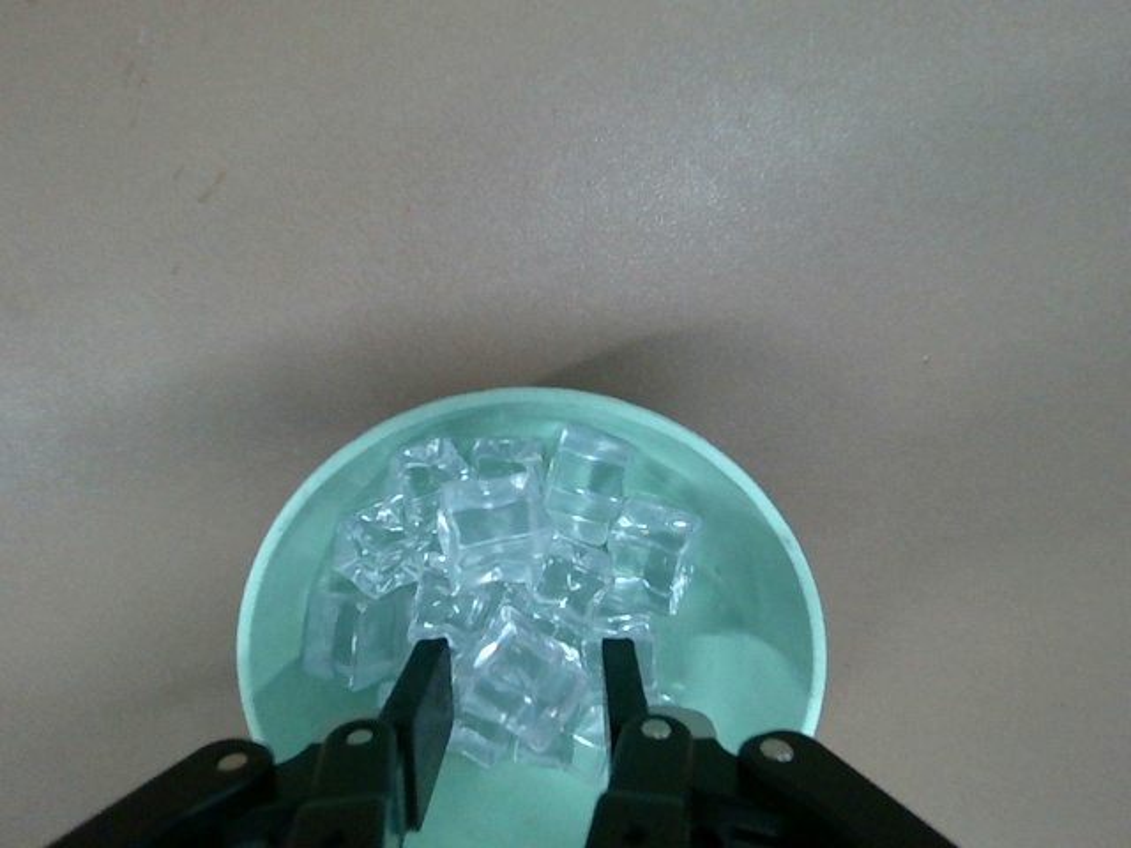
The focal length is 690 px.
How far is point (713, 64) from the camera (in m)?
0.180
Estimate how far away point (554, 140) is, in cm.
18.4
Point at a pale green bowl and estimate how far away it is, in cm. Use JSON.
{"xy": [739, 654], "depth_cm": 18.3}
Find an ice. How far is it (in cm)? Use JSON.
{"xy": [591, 460], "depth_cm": 17.2}
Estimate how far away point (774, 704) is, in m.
0.168
